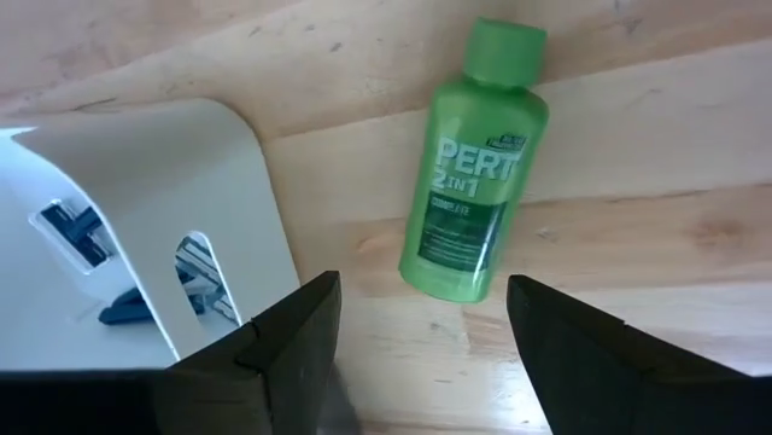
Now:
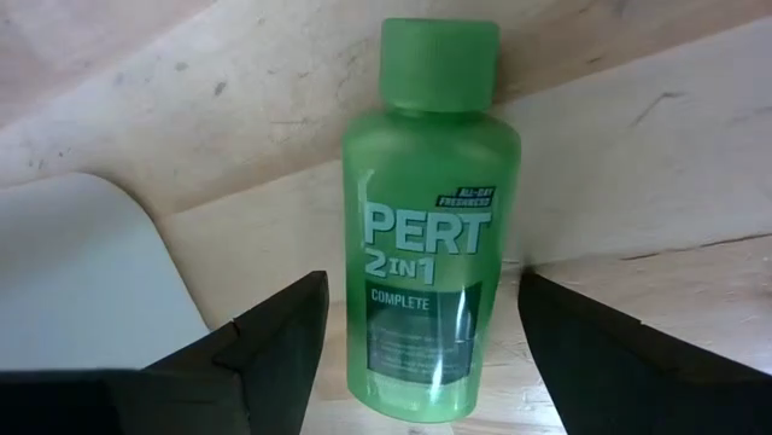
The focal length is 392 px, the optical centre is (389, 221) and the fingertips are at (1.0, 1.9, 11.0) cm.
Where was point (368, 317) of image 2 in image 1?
[426, 216]
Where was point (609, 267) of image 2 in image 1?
[596, 206]
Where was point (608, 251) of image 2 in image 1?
[596, 195]
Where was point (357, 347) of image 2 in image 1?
[413, 240]
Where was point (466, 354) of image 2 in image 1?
[487, 252]
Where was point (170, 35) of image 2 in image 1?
[307, 4]
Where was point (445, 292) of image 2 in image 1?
[481, 204]
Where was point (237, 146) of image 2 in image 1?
[340, 91]
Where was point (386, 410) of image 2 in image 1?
[424, 287]
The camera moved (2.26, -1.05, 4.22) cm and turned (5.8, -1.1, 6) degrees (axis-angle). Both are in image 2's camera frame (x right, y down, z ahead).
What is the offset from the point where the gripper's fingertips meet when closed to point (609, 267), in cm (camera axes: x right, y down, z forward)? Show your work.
Match in image 1: (596, 206)
Lens distortion: small
Without the rotation = (596, 206) rotated by (-5.8, 1.1, -6) degrees = (605, 224)
Disparity in y = 224 - 267 = -43 px
Pixels from centre = 224 - 221 = 3 px
Depth = (focal length × move down - pixels from centre × move ahead) / disparity = (392 × (-1.05) - 3 × 4.22) / (-43) = (-411.6 - 12.66) / (-43) = -424.26 / (-43) = 9.9 cm
Right of the camera = (x - centre x) × depth / focal length = (609 - 389) × 9.9 / 392 = 5.6 cm
Down from the camera = (y - centre y) × depth / focal length = (267 - 221) × 9.9 / 392 = 1.2 cm
Offset = (right, down, depth) - fingertips = (5.6, 1.2, 9.9) - (1.0, 1.9, 11.0) = (4.6, -0.7, -1.1) cm
Would the fingertips close on that exact spot? maybe
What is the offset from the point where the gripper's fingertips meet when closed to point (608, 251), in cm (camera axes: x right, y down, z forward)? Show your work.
Match in image 1: (596, 195)
Lens distortion: small
Without the rotation = (596, 195) rotated by (-5.8, 1.1, -6) degrees = (603, 213)
Disparity in y = 213 - 251 = -38 px
Pixels from centre = 213 - 221 = -8 px
Depth = (focal length × move down - pixels from centre × move ahead) / disparity = (392 × (-1.05) - (-8) × 4.22) / (-38) = (-411.6 - (-33.76)) / (-38) = -377.84 / (-38) = 9.9 cm
Right of the camera = (x - centre x) × depth / focal length = (608 - 389) × 9.9 / 392 = 5.5 cm
Down from the camera = (y - centre y) × depth / focal length = (251 - 221) × 9.9 / 392 = 0.8 cm
Offset = (right, down, depth) - fingertips = (5.5, 0.8, 9.9) - (1.0, 1.9, 11.0) = (4.5, -1.1, -1.1) cm
Would the fingertips close on that exact spot? maybe
